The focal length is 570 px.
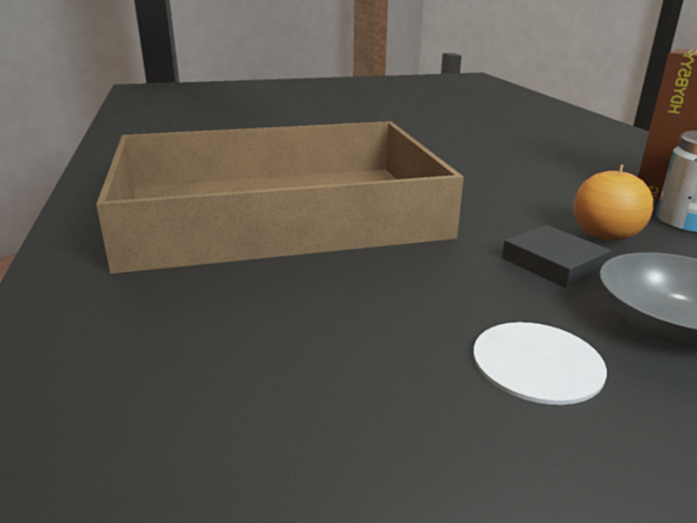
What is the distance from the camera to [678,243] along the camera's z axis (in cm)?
66.1

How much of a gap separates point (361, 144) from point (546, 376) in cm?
51.1

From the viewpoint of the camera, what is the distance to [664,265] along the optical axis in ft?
1.798

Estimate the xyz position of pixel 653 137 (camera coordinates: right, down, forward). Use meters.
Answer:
(0.401, -0.163, 0.752)

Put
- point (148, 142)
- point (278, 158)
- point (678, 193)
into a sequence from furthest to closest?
point (278, 158) → point (148, 142) → point (678, 193)

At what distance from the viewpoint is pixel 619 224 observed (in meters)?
0.627

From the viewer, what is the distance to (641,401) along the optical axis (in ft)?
1.372

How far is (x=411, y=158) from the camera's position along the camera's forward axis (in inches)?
30.26

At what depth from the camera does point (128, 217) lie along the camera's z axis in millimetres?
561

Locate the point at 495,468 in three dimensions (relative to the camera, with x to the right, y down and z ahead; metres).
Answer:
(0.092, 0.130, 0.360)

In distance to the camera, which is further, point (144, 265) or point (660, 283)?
point (144, 265)

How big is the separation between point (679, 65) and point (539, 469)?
584 millimetres

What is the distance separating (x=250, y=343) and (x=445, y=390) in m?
0.164

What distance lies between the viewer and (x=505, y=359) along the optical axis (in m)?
0.454

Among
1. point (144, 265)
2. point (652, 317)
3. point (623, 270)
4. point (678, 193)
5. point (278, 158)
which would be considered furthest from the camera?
point (278, 158)

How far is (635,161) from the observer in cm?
94.3

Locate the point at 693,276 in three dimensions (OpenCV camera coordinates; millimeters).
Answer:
(324, 14, 538)

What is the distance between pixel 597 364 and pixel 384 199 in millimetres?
276

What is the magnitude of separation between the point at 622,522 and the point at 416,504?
117 mm

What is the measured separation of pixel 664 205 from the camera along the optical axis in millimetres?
699

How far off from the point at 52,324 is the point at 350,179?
464 millimetres

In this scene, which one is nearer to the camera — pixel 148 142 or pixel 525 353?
pixel 525 353
